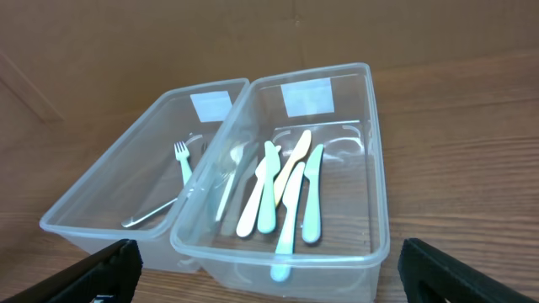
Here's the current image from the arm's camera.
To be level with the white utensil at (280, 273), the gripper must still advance 9.2cm.
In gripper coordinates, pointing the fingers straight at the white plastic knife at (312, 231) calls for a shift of 5.0cm right and 14.2cm down.
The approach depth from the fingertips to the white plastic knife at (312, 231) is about 17.3cm.
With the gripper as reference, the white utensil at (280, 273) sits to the right.
